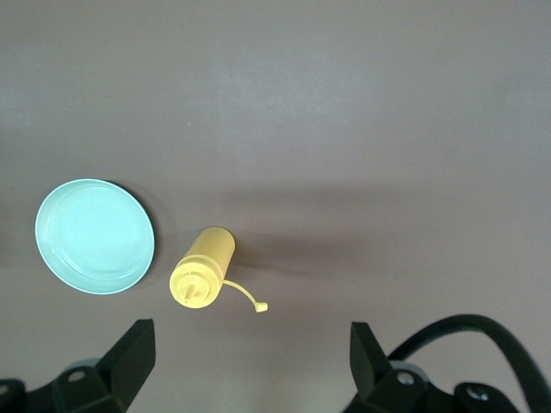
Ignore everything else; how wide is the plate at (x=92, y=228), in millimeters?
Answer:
198 mm
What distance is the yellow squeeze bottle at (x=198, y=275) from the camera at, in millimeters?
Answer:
400 mm
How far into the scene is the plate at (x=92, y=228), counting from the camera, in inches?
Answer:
22.2 in
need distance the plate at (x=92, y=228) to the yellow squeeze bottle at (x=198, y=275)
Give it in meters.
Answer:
0.278 m
